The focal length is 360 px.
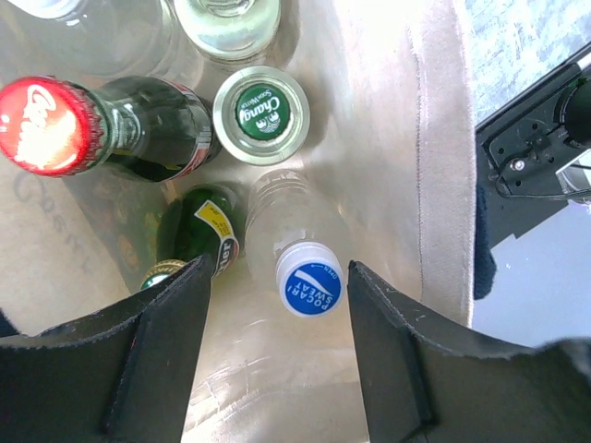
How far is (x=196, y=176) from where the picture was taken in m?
0.336

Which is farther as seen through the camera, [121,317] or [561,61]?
[561,61]

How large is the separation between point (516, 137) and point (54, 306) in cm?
40.0

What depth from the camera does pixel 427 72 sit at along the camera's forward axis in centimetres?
10.7

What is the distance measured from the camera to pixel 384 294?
0.103m

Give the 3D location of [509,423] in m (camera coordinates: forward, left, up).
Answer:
(0.045, -0.027, -0.025)

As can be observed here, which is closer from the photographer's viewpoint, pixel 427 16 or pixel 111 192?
pixel 427 16

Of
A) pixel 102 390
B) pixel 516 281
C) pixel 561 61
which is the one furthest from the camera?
pixel 516 281

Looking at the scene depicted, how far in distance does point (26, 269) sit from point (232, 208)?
15.2 cm

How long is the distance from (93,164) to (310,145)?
0.210 metres

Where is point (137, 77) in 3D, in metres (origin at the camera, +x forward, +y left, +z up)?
(0.178, 0.078, 0.072)

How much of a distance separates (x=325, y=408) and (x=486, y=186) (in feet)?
1.047

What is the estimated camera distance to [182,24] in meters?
0.214

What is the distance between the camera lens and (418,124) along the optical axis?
11.8 centimetres

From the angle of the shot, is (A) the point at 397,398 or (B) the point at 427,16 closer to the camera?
(A) the point at 397,398

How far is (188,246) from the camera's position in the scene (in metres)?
0.222

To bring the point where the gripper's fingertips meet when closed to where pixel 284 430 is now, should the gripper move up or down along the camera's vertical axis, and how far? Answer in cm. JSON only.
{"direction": "down", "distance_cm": 5.7}

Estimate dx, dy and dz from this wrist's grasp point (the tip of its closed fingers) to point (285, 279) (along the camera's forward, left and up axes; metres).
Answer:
(0.007, -0.002, -0.006)

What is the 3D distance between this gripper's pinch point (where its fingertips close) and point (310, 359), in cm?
4.6

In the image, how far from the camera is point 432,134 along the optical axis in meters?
0.111

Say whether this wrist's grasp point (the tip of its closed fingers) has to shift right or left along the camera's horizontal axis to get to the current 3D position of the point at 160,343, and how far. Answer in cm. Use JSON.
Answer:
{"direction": "left", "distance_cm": 2.9}

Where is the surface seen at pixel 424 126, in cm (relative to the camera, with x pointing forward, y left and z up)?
(11.4, -4.1, 3.1)

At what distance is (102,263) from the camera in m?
0.190

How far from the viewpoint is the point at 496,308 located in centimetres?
41.0

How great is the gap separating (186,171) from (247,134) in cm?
4.8

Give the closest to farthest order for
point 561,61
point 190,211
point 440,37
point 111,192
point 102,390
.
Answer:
1. point 102,390
2. point 440,37
3. point 111,192
4. point 190,211
5. point 561,61

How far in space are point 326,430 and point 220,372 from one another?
0.054 meters
